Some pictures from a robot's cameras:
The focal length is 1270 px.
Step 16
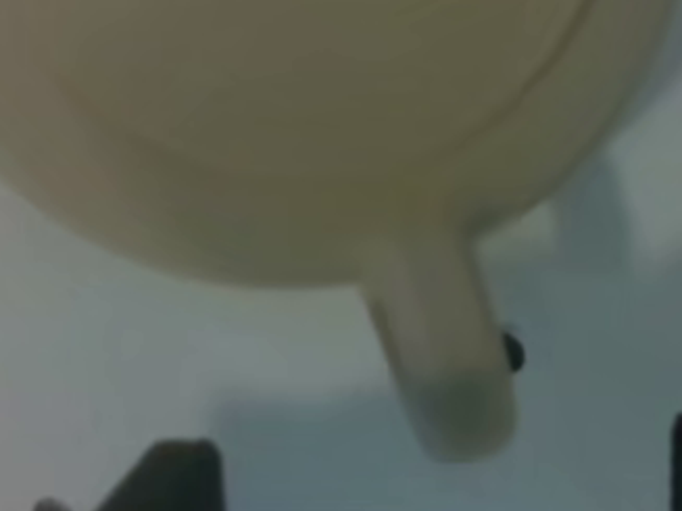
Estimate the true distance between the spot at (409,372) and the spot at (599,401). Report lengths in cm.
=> Approx. 7.0 centimetres
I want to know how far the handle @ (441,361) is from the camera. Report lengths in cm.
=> Approx. 13.2 centimetres
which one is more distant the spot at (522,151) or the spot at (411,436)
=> The spot at (411,436)
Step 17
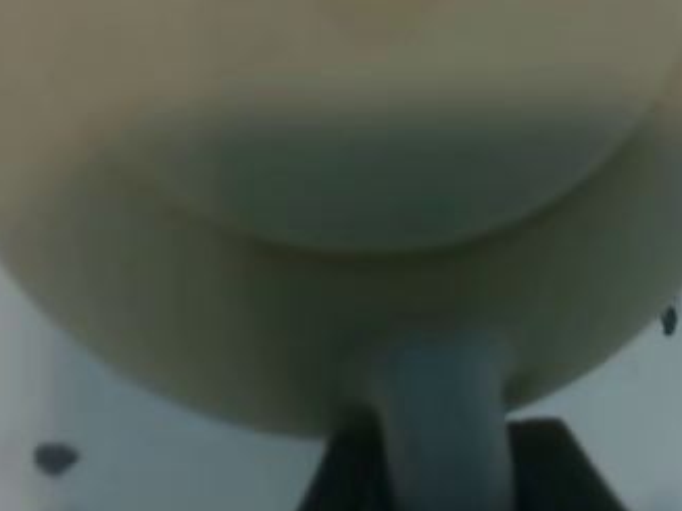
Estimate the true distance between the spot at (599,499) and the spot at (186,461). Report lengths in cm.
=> Approx. 13.6 centimetres
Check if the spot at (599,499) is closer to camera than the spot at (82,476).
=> Yes
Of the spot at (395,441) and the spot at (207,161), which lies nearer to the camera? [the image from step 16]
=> The spot at (207,161)
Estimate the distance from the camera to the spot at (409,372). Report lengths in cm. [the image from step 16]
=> Approx. 13.3 centimetres
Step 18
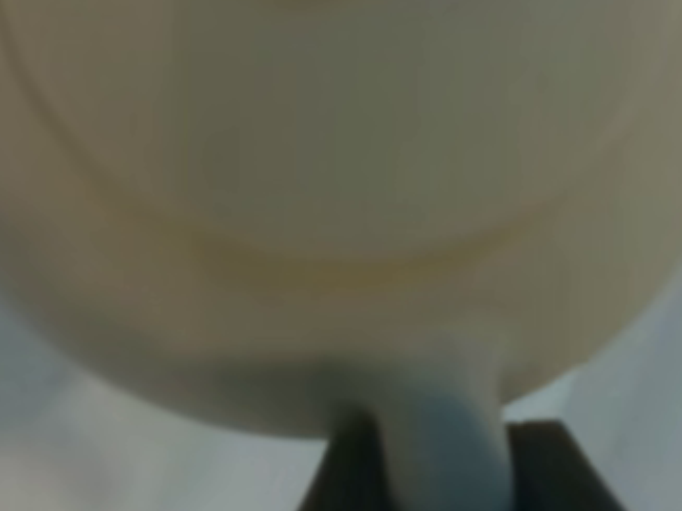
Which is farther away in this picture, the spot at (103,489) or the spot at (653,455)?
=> The spot at (653,455)
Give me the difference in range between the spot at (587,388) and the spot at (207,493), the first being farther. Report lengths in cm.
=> Approx. 16.3 centimetres
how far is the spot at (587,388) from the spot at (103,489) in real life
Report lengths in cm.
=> Approx. 23.5 centimetres
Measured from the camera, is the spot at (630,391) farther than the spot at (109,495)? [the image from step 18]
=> Yes
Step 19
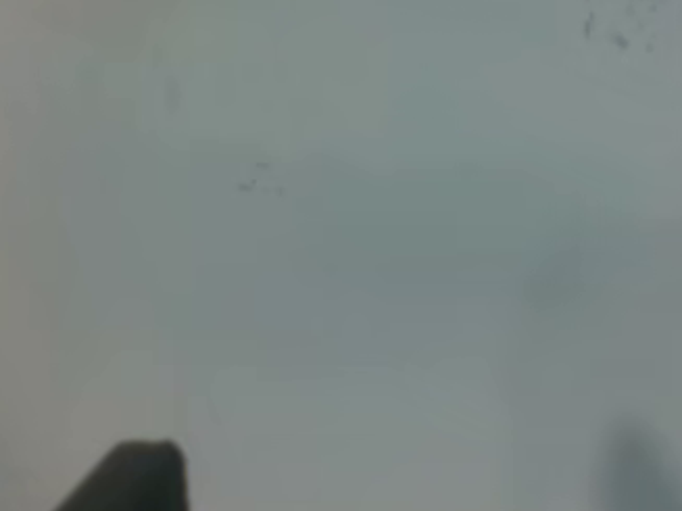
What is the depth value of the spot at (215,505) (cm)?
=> Approx. 35.2 centimetres
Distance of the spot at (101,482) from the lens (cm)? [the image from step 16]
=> Approx. 19.2 centimetres
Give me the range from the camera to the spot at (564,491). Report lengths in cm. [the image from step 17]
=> Approx. 10.1 centimetres
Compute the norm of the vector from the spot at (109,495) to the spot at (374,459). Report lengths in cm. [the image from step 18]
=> Approx. 17.4 centimetres
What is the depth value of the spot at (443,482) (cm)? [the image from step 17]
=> Approx. 10.3 centimetres
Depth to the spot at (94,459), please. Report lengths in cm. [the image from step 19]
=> Approx. 36.1 centimetres
